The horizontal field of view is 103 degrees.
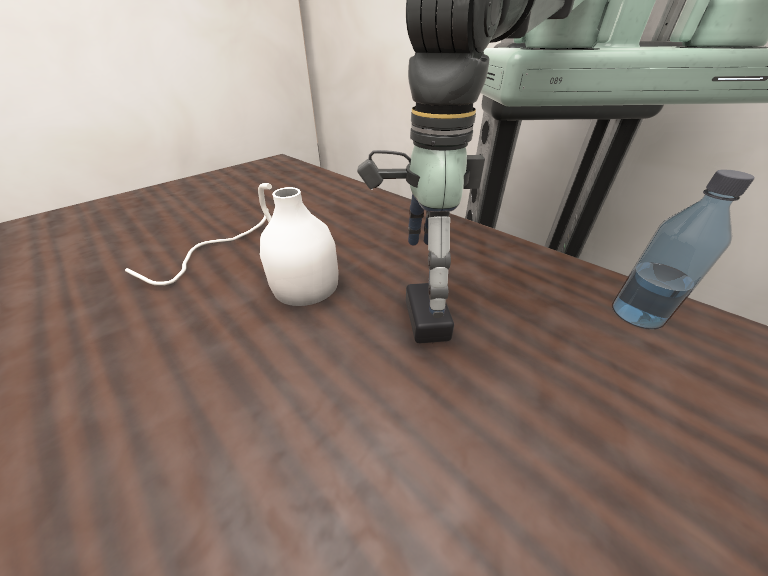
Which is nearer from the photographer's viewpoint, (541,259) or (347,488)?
(347,488)

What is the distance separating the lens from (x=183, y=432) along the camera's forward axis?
1.035ft

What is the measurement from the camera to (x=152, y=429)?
1.044 ft

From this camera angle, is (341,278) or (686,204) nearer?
(341,278)

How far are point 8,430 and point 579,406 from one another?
1.973 ft

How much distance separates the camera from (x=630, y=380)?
360 mm

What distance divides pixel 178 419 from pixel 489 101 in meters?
0.981

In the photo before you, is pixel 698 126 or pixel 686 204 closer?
pixel 698 126

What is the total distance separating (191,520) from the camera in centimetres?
25.8

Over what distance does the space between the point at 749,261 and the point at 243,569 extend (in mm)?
1491

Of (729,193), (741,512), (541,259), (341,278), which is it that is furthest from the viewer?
(541,259)

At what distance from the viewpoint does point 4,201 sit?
48.34 inches

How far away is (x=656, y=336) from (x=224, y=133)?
2000mm

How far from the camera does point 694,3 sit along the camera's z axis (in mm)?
605

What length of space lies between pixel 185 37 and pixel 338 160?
96.4 centimetres

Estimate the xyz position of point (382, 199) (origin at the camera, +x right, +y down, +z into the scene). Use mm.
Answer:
(-4, -222, 771)

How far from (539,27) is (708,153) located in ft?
2.490

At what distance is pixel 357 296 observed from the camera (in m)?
0.481

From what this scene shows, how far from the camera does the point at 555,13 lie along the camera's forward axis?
16.06 inches

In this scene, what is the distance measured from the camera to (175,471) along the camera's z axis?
28.7 cm

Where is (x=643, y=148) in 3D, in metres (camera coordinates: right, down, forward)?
(0.861, -0.463, 1.021)

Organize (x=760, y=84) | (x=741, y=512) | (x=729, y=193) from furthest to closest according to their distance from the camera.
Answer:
(x=760, y=84)
(x=729, y=193)
(x=741, y=512)

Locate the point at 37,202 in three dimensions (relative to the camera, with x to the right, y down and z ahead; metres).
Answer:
(-1.456, -0.359, 1.294)
